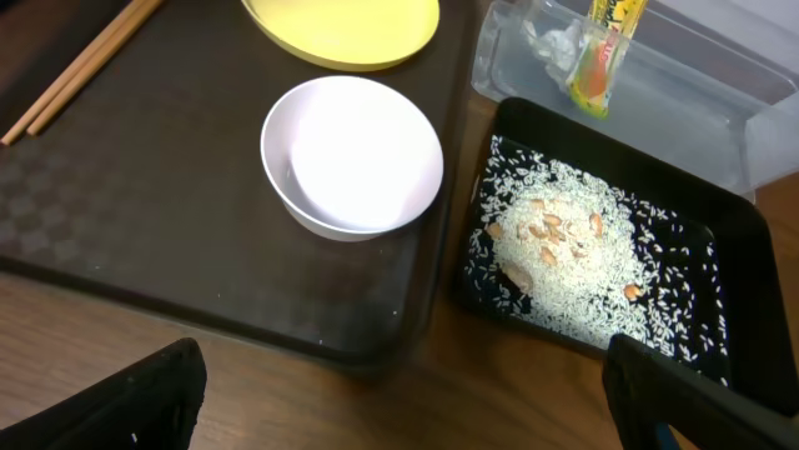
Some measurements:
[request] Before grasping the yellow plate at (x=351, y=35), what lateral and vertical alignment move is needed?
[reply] 42 mm left, 73 mm up
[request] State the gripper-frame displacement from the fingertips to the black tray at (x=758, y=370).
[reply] 283 mm right, 165 mm down, 168 mm forward
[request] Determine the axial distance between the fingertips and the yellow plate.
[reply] 330 mm
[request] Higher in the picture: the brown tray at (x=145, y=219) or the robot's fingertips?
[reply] the brown tray at (x=145, y=219)
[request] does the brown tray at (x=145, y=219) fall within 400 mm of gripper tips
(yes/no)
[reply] yes
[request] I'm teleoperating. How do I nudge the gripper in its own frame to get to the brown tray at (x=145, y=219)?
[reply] 162 mm left, 34 mm down, 163 mm forward
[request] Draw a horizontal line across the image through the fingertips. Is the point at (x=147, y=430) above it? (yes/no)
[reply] no
